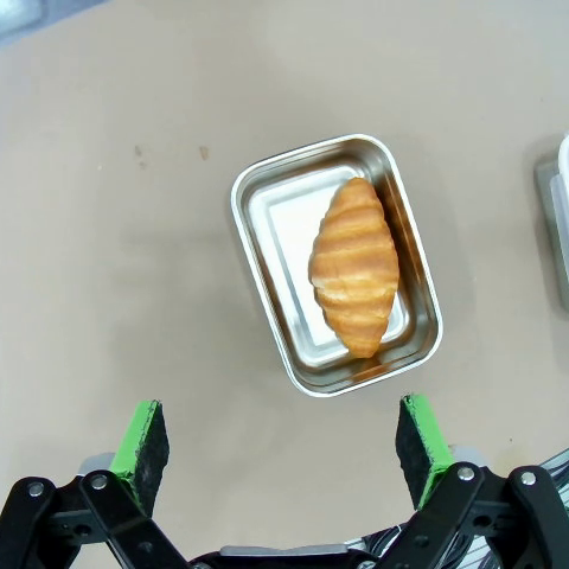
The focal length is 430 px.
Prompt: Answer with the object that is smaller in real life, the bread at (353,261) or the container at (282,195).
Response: The bread.

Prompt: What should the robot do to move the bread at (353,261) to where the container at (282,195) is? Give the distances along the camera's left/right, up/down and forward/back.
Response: Left by 5.3 cm / up by 5.8 cm / forward by 3.4 cm.

